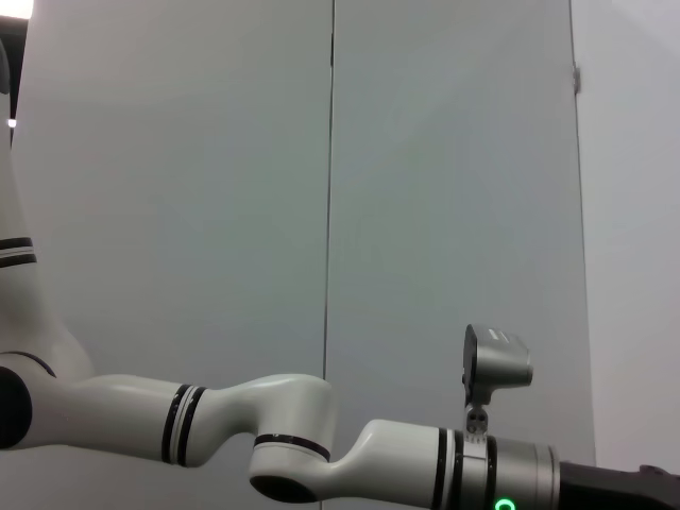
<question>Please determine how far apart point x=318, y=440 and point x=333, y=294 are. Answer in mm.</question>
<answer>377 mm</answer>
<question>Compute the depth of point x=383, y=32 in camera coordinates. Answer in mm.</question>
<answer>934 mm</answer>
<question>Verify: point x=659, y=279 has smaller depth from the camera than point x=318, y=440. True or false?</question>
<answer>False</answer>
